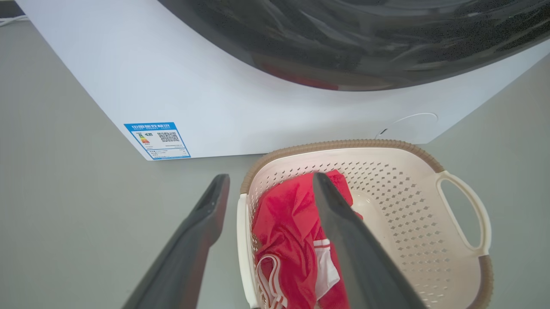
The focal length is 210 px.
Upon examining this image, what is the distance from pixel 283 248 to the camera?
0.292 meters

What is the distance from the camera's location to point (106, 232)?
1.090 feet

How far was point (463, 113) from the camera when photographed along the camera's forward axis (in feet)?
1.178

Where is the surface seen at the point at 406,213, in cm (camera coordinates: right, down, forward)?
(22.1, 11.0, 34.0)

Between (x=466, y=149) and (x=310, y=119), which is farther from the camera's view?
(x=466, y=149)

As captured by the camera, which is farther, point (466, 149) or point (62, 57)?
point (466, 149)

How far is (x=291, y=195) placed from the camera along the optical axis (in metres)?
0.315

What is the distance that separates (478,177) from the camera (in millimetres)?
445

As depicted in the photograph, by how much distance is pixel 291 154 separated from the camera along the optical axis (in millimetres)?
291

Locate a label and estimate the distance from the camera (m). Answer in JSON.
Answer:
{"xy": [157, 140], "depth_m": 0.327}

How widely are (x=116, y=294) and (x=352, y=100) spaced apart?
44.4 cm

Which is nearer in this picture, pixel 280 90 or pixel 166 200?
pixel 280 90

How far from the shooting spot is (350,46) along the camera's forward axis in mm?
187

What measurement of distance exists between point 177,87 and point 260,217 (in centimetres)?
20.6

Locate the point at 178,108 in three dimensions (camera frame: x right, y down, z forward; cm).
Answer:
(-12.1, -5.0, 26.6)

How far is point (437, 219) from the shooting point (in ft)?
0.958

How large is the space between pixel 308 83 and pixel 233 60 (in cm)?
8.0

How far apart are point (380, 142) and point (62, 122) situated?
1.996ft
